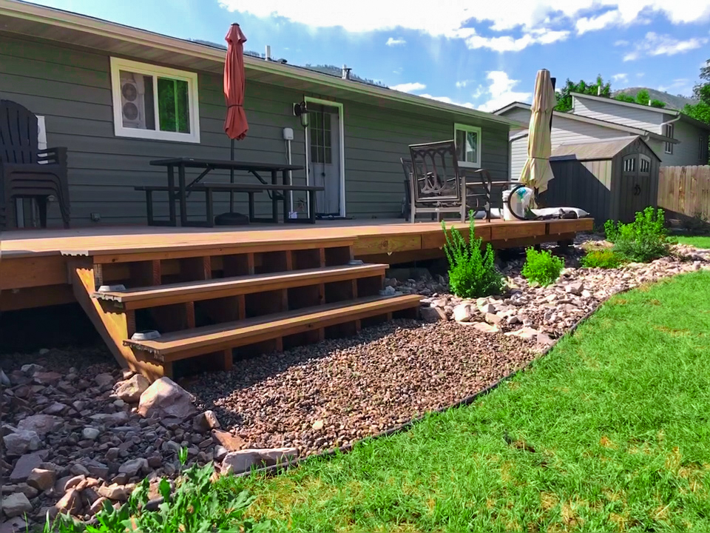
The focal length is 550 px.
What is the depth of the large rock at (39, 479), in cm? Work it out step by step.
Edge pixels: (26, 479), (55, 479)
Real span: about 8.6 cm
Span in pixels = 55 - 26 = 29 px
Depth = focal length * real span / span in pixels = 550 * 8.6 / 29 = 163.1 cm
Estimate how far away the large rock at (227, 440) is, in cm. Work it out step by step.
Edge pixels: (210, 432), (242, 446)
Real span: about 12.3 cm
Span in pixels = sqrt((242 - 210)^2 + (446 - 432)^2) = 35 px
Depth = focal length * real span / span in pixels = 550 * 12.3 / 35 = 193.3 cm
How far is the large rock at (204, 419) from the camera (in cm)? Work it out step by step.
Edge pixels: (192, 423), (219, 423)
Real span: about 10.0 cm
Span in pixels = 219 - 192 = 27 px
Depth = focal length * real span / span in pixels = 550 * 10.0 / 27 = 203.7 cm
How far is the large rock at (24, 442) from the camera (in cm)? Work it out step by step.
Edge pixels: (3, 442), (41, 442)
Real span: about 12.4 cm
Span in pixels = 41 - 3 = 38 px
Depth = focal length * real span / span in pixels = 550 * 12.4 / 38 = 179.5 cm
